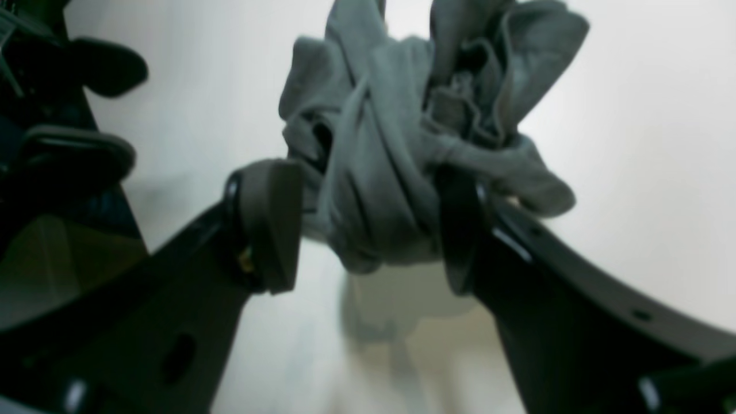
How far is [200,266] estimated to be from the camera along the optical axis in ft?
0.23

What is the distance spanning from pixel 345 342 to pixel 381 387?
0.04 meters

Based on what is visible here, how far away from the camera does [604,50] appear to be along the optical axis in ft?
0.70

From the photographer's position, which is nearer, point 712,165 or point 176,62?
point 712,165

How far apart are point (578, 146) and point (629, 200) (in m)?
0.04

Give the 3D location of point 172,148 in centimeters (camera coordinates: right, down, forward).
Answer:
(-19.1, -5.8, 30.5)

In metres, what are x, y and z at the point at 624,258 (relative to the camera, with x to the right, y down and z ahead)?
(0.149, 0.030, 0.183)

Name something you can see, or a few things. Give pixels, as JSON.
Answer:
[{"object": "t-shirt", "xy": [391, 172]}]

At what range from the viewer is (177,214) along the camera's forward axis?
28.2 cm

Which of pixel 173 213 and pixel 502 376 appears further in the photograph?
pixel 173 213

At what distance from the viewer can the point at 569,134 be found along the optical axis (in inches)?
8.18

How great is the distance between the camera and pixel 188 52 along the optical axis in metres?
0.33

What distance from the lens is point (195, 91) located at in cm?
31.5

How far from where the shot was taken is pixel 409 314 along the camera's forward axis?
0.21 meters

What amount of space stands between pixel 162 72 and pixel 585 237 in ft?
1.37

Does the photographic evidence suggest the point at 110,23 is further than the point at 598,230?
Yes

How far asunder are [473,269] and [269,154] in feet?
0.72

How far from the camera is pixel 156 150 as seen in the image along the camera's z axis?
1.021 ft
